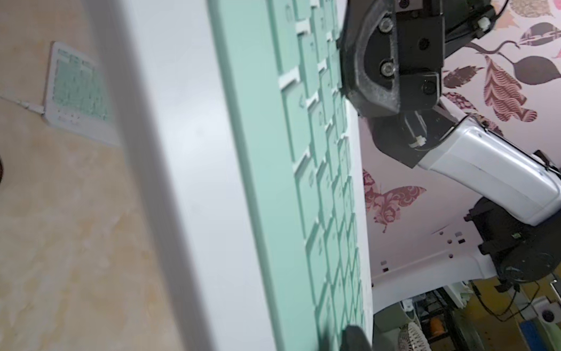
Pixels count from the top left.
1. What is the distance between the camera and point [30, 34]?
About 511 mm.
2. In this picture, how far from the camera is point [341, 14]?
About 170 mm.
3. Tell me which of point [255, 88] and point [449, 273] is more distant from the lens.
Point [449, 273].
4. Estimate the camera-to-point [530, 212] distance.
About 373 mm.
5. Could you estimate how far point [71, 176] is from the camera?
About 460 mm.
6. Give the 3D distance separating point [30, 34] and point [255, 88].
About 597 mm.
